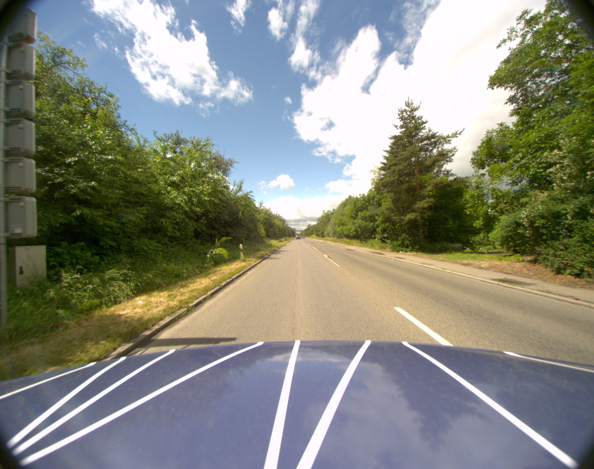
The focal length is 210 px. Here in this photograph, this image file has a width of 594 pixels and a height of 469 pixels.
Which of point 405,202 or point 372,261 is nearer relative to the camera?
point 372,261

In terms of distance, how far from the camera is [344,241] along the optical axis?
39.1 metres

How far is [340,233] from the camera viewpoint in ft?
168

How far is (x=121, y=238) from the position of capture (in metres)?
7.96

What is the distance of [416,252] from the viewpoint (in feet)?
54.3

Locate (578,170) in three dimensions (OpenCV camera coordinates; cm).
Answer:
(835, -197, 622)

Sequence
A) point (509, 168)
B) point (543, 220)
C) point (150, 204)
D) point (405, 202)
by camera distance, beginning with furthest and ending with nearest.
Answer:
1. point (405, 202)
2. point (509, 168)
3. point (150, 204)
4. point (543, 220)

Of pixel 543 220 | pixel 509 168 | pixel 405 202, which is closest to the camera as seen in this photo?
pixel 543 220

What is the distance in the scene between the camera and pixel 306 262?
12737 mm

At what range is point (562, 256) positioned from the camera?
6654 millimetres

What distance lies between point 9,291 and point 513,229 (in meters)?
15.6

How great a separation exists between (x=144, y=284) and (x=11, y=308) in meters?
2.37

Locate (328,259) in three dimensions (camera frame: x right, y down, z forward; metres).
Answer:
(1.99, 1.53, 13.90)

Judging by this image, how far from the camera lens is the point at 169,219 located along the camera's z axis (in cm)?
1068

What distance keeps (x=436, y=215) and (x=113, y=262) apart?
73.2ft

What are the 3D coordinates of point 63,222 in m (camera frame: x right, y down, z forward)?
(-6.42, -0.38, 5.71)

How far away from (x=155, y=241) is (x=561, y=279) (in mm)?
16090

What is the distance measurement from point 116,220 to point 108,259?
1757 millimetres

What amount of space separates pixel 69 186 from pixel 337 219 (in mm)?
47544

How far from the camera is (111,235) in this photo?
8183 millimetres

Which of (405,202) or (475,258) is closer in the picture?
(475,258)

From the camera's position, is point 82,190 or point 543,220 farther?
point 543,220

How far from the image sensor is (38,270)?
5405mm
